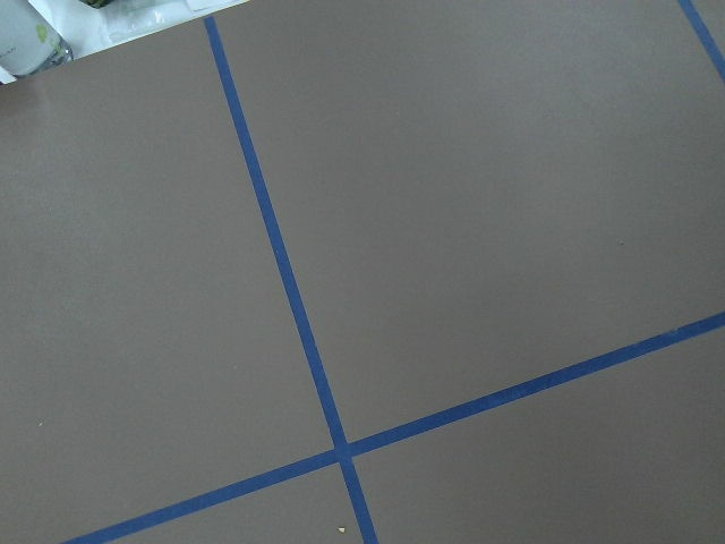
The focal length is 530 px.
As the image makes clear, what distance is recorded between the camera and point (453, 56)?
453 millimetres

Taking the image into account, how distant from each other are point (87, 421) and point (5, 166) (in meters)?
0.234

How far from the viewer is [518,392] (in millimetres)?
393

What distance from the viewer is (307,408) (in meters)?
0.400

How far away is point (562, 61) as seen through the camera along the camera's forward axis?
1.465ft

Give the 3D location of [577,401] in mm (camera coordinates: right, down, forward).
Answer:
(158, 93, 389)

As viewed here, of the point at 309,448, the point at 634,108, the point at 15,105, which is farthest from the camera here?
the point at 15,105

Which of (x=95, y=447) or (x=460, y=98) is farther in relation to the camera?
(x=460, y=98)

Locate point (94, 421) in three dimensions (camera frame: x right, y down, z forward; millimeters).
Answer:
(-207, 113, 406)

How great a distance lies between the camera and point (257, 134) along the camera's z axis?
44.8 centimetres

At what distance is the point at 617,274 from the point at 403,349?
0.175m

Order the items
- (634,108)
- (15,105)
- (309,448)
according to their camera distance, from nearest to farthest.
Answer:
1. (309,448)
2. (634,108)
3. (15,105)

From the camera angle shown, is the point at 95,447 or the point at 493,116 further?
the point at 493,116

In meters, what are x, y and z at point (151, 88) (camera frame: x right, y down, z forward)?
(-0.186, -0.163, 0.462)

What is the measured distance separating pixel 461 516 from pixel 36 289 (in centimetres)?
37.8

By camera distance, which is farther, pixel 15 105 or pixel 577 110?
pixel 15 105

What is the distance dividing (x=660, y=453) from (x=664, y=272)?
0.441 ft

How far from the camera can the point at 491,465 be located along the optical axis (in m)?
0.385

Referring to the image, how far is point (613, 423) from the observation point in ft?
1.262

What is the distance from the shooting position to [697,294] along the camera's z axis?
0.399 m

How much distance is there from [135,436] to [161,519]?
64 mm

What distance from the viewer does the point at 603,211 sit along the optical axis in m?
0.417

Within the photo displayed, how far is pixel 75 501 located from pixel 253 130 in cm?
32.2
